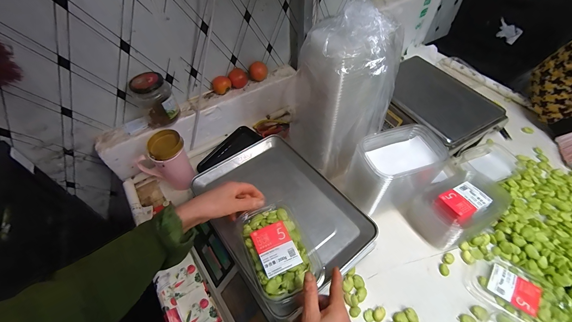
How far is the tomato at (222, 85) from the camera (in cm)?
69.3
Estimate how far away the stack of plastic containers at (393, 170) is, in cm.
55.7
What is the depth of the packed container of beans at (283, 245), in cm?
42.6
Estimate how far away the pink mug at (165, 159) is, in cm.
59.3
